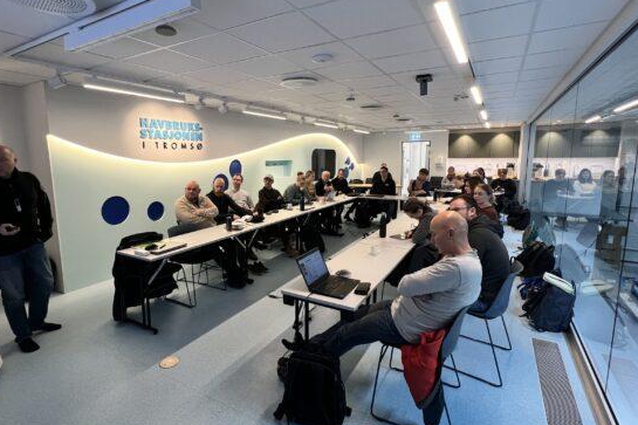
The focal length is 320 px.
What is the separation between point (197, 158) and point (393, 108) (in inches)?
167

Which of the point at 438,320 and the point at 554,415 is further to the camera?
the point at 554,415

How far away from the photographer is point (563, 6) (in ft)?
7.75

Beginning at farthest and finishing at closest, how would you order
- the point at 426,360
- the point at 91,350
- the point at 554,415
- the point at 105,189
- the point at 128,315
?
the point at 105,189
the point at 128,315
the point at 91,350
the point at 554,415
the point at 426,360

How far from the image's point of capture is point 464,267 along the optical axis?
6.28 ft

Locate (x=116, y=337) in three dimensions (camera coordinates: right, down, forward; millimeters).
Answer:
(-2067, 1263, 3143)

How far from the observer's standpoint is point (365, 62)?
357 cm

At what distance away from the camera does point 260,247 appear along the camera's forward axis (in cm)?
617

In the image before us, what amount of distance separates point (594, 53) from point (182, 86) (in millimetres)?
4889

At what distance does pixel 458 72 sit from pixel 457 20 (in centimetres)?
193

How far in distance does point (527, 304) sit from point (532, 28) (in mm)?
2795

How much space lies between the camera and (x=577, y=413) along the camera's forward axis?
2.39 meters

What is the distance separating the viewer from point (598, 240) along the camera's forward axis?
4786 mm

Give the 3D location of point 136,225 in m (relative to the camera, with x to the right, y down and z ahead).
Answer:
(-2.97, 0.20, 4.99)

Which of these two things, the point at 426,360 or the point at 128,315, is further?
the point at 128,315

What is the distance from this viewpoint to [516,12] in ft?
7.94

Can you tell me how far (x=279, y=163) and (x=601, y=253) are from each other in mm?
6488

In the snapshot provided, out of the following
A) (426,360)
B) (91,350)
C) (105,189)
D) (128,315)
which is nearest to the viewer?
(426,360)

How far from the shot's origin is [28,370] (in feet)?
8.58

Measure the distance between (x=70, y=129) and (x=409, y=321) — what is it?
473 centimetres

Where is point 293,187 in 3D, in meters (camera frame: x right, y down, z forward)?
(-0.61, -0.56, 6.99)

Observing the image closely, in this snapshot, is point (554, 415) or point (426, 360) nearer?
point (426, 360)

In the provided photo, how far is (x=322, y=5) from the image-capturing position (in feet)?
7.09
